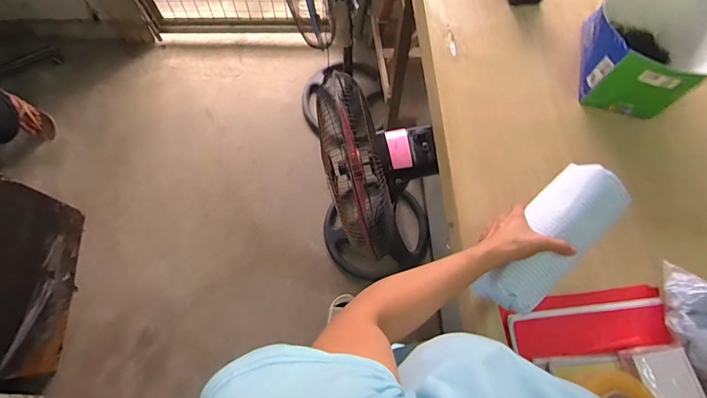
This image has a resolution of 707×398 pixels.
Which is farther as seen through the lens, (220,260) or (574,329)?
(220,260)

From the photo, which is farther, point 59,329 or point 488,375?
point 59,329

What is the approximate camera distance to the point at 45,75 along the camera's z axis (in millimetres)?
1926

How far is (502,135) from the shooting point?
0.792 m

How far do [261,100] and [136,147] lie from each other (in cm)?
61.7

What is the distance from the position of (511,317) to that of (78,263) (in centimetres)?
169.1

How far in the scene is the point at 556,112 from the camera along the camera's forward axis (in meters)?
0.826

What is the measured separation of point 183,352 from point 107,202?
728mm

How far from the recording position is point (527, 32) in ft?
2.905

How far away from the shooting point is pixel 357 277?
1598 mm

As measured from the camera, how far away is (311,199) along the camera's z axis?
5.531ft

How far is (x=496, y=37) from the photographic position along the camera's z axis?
85.4cm

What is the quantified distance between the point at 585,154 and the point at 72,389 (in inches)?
72.49

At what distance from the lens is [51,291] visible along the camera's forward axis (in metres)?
1.387

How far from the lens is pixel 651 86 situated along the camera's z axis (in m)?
0.744

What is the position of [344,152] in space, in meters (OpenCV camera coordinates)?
(-0.021, -0.104, 0.857)

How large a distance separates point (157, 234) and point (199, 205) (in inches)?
7.94

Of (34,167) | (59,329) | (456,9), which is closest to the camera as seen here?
(456,9)

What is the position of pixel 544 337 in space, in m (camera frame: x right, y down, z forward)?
(0.334, 0.243, 0.673)

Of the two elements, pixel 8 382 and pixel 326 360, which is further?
pixel 8 382

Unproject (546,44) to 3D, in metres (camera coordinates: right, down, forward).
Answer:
(0.444, -0.356, 0.877)

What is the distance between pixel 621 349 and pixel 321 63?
5.553 ft

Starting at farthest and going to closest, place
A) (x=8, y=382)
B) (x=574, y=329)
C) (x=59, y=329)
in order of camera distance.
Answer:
(x=59, y=329), (x=8, y=382), (x=574, y=329)
